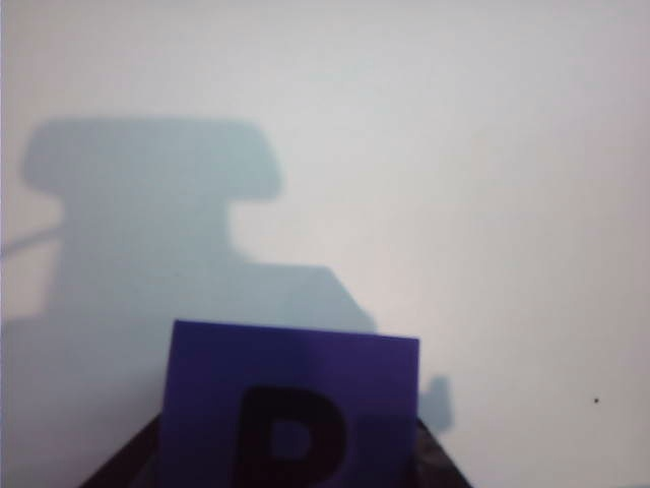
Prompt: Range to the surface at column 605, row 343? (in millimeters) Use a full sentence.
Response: The distance between the lens and the surface at column 605, row 343 is 173 millimeters.

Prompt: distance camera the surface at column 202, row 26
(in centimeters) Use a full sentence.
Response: From the lens, the surface at column 202, row 26 is about 16.4 centimeters away.

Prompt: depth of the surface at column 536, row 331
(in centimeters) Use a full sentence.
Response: From the lens, the surface at column 536, row 331 is about 17.0 centimeters away.

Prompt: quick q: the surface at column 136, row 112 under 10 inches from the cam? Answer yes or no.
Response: yes

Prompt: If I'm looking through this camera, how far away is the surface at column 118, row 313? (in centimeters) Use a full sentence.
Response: The surface at column 118, row 313 is at a depth of 15.5 centimeters.

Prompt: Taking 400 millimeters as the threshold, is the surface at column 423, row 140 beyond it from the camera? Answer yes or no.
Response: no

